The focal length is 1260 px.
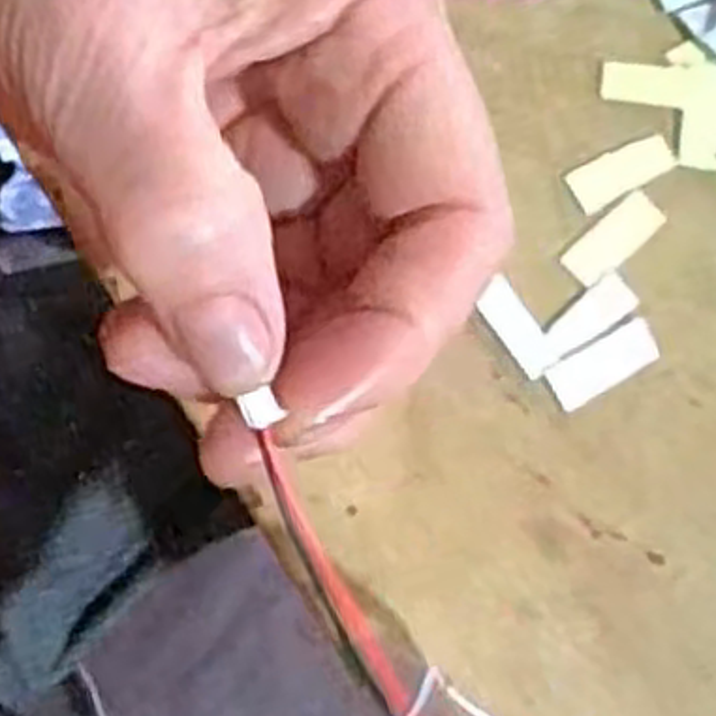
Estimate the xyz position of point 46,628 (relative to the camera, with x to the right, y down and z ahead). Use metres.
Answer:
(-0.125, 0.108, 0.495)

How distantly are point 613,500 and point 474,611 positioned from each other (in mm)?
43

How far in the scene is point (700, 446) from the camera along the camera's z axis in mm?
309

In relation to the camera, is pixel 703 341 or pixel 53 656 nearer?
pixel 703 341

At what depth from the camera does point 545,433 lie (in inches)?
12.01

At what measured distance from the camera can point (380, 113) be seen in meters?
0.194

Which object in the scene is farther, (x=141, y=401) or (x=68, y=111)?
(x=141, y=401)

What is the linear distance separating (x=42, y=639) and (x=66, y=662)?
32 millimetres

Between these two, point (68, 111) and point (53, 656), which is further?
point (53, 656)

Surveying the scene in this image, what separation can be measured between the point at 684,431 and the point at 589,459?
0.98 inches

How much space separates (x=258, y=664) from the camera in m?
0.973

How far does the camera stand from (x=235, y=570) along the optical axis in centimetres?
99.4

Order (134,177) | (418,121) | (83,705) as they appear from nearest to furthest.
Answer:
(134,177) < (418,121) < (83,705)

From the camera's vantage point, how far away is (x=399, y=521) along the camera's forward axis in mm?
295

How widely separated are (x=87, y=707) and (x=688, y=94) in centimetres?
77.7

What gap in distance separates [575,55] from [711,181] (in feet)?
0.154

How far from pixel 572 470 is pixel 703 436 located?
0.034 meters

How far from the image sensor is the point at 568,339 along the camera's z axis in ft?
1.010

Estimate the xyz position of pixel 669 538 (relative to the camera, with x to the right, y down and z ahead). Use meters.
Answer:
(0.073, 0.042, 0.301)

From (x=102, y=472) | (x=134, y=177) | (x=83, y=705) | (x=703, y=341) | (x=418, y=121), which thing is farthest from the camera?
(x=83, y=705)

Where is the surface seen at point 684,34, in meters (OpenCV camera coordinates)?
(0.083, -0.083, 0.331)

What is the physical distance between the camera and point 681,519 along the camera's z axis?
0.303m

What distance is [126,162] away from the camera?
171 mm
